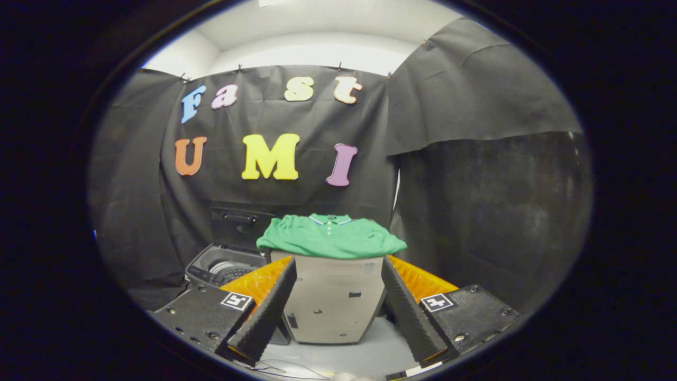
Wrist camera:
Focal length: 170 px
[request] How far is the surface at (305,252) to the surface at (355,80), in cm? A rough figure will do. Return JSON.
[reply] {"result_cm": 120}
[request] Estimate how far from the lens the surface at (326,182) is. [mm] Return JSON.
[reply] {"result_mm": 1038}
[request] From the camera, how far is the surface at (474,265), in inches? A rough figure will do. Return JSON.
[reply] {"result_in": 17}
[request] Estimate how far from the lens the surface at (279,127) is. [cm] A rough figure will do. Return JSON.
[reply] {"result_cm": 93}
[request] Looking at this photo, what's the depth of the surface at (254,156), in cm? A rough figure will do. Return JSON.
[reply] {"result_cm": 92}
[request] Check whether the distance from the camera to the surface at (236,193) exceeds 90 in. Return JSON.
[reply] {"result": false}
